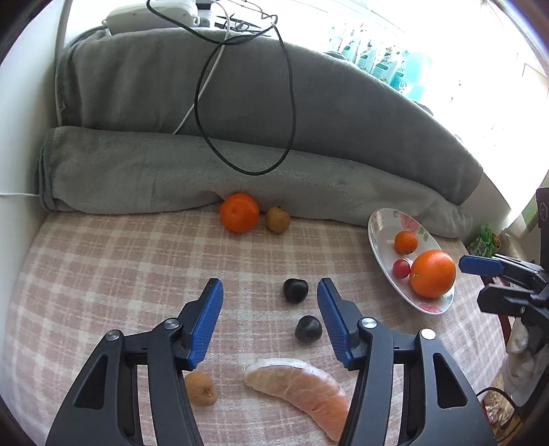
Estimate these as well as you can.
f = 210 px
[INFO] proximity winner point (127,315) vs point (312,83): point (127,315)
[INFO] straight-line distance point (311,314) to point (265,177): 15 centimeters
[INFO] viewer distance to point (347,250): 26 centimeters
